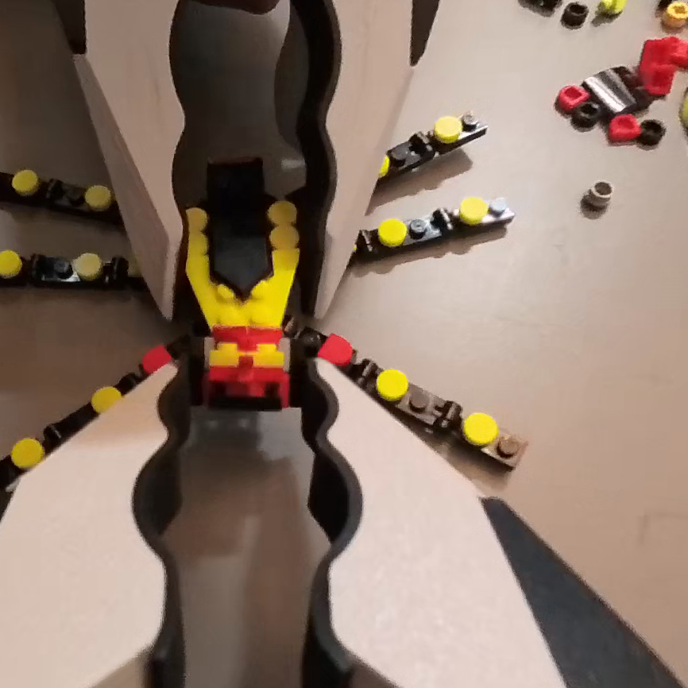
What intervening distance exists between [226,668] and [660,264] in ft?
0.537

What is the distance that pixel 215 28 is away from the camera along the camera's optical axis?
9.41 inches

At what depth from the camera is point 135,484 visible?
8.9cm

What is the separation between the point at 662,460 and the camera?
0.570 ft

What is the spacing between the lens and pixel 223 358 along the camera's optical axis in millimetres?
137

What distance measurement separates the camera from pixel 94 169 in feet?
0.673

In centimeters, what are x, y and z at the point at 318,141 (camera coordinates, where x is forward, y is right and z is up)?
(16.3, -0.8, 4.8)

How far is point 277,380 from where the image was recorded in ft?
0.452

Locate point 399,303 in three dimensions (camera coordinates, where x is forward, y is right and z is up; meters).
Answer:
(0.190, 0.013, 0.010)

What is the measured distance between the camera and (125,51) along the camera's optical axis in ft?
0.460

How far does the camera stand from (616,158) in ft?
0.726

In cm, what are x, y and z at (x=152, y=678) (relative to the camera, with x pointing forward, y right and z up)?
(6.4, -2.1, -3.7)

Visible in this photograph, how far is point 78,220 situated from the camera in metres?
0.195
